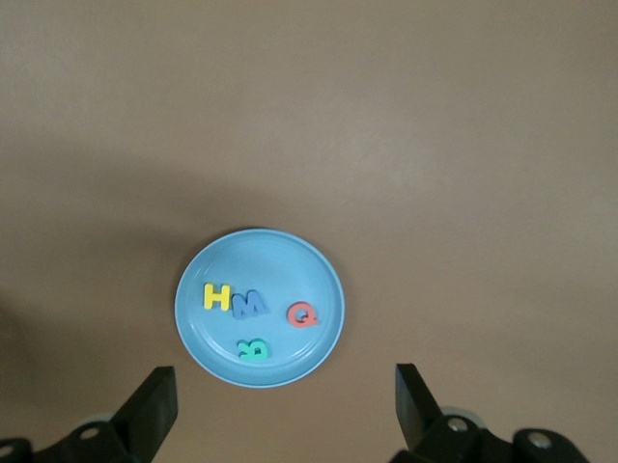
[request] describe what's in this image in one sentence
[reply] A blue plate holding four colourful toy letters sits on a plain tan surface, with two black gripper fingers visible at the bottom edge.
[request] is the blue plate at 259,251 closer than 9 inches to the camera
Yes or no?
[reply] No.
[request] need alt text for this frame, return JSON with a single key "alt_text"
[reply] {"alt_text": "Wrist camera view of a round blue plate with yellow, blue, red and green letters on a tan surface, dark gripper fingers in the lower corners"}
